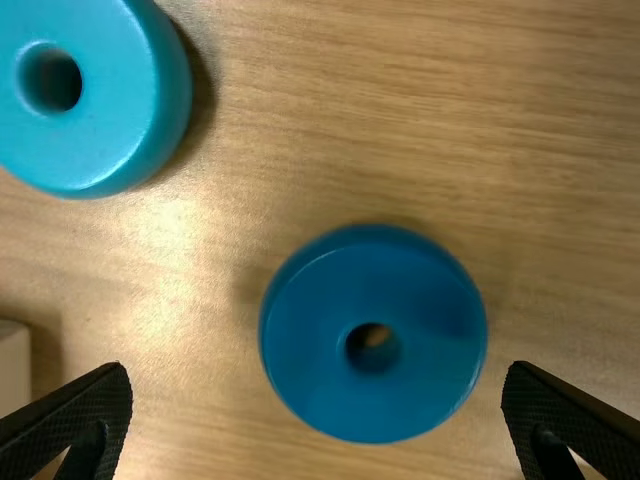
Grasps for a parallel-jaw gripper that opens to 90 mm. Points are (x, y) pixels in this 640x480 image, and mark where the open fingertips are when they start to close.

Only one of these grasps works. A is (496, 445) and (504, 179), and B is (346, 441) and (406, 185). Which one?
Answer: B

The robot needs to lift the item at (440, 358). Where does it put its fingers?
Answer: [[237, 340], [510, 304]]

